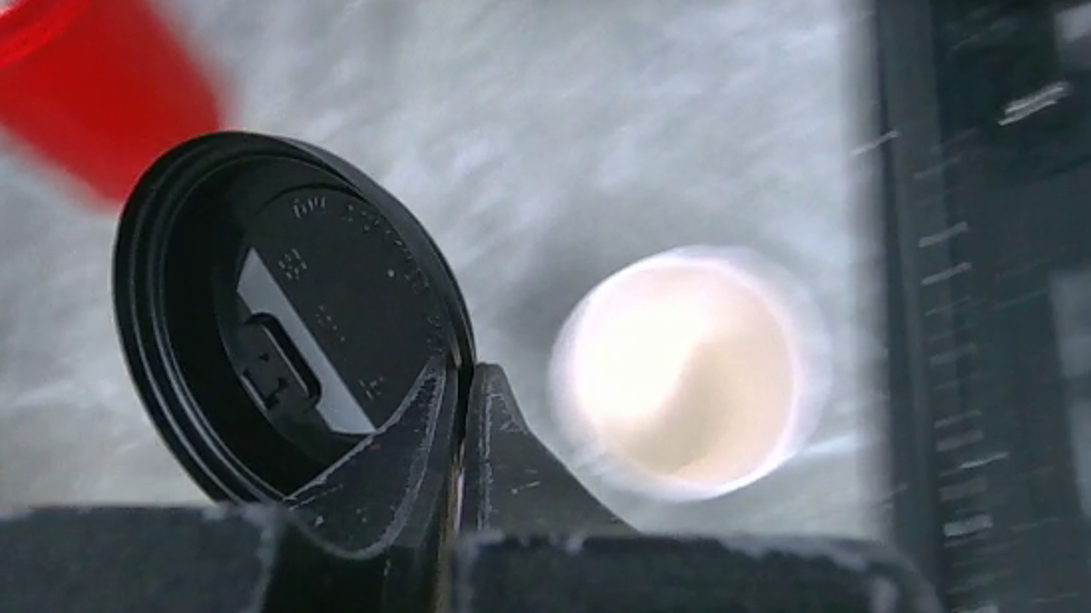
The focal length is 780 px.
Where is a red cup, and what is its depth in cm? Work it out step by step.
Pixel: (78, 70)
Endpoints: (0, 130), (157, 11)
Apparent size = √((157 − 0)² + (130 − 11)²) = 197 px
Actual size ≈ 8.7 cm
Depth = focal length × actual size ÷ apparent size = 780 × 8.7 ÷ 197 = 34.4 cm
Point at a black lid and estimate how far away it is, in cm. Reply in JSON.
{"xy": [287, 299], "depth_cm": 17.1}
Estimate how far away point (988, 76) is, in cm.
41.7
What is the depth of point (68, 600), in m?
0.03
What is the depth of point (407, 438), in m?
0.10
